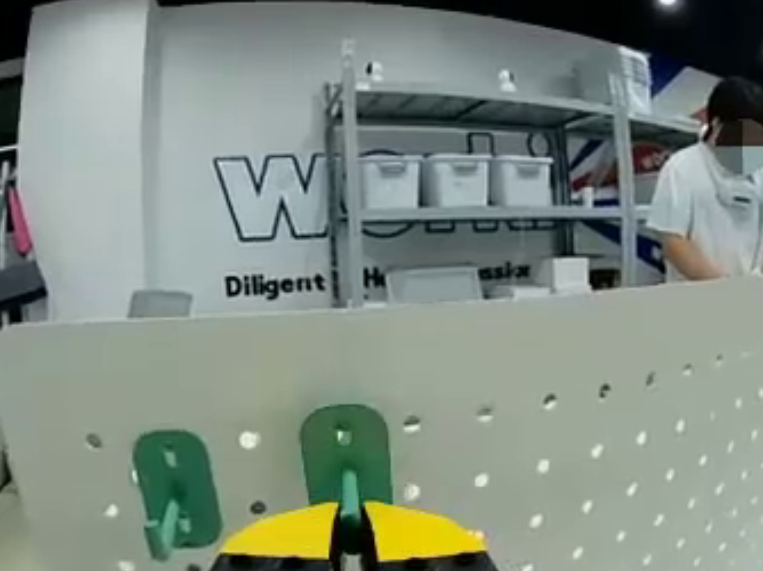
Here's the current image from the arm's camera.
- Give your best guess for how wide the green hook at pixel column 346, row 455 is. A rough figure will do.
- 2 cm
- closer one? the green hook at pixel column 346, row 455 / the white pegboard at pixel column 627, row 428
- The green hook
- Find the distance between the green hook at pixel column 346, row 455 and the white pegboard at pixel column 627, row 428. A rough figure will do.
- 12 cm
